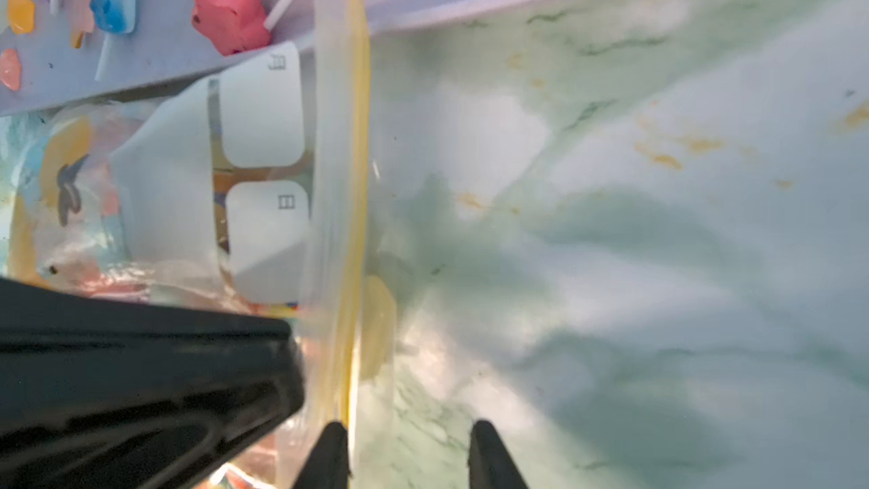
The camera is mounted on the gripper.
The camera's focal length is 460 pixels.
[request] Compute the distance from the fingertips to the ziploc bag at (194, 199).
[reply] 7.0 centimetres.
